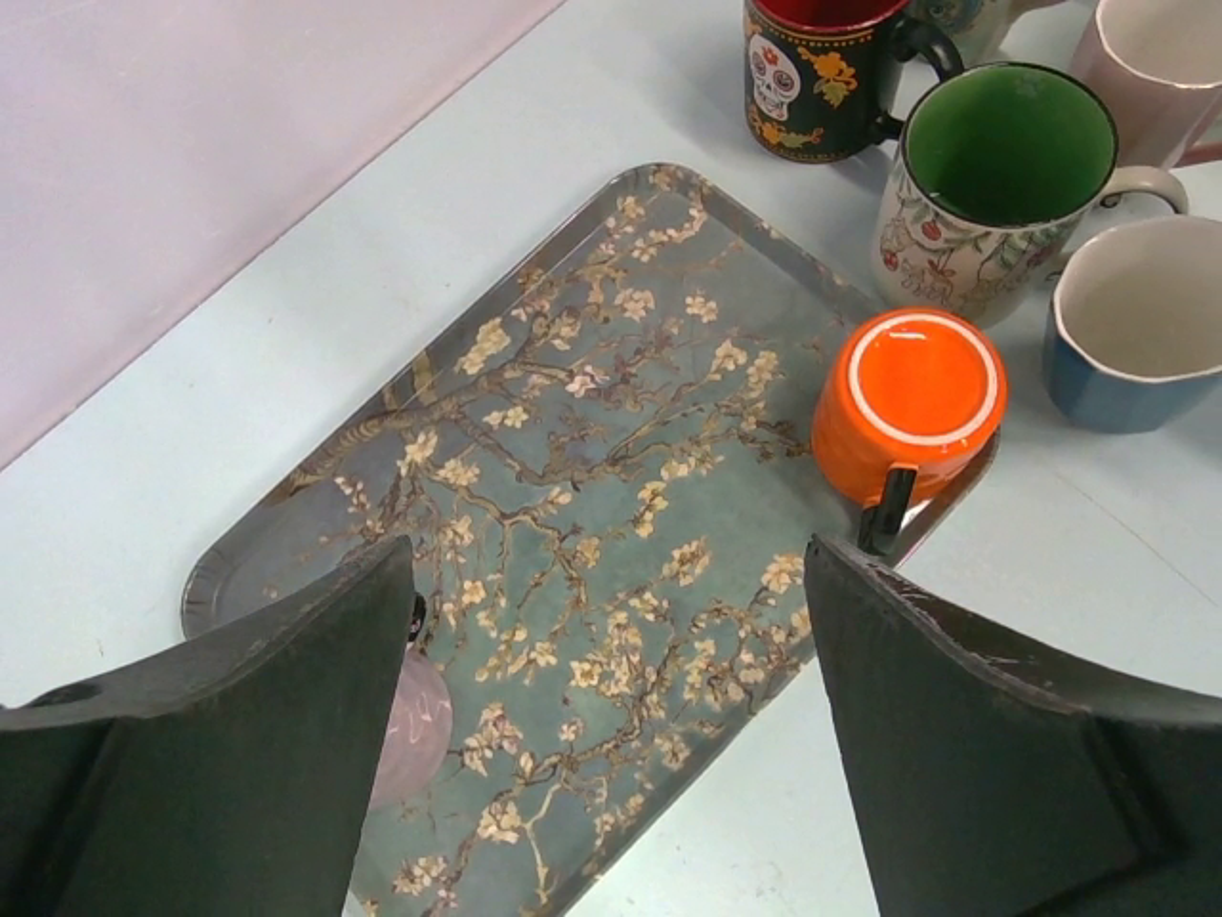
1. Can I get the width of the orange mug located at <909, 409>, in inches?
4.4 in wide.
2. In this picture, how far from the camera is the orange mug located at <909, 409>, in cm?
Looks like 36.1 cm.
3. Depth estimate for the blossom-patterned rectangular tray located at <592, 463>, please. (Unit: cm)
About 46.5 cm from the camera.
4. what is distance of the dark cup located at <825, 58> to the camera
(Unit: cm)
Looks like 42.6 cm.
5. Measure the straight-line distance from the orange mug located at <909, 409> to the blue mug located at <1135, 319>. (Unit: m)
I'd say 0.152 m.
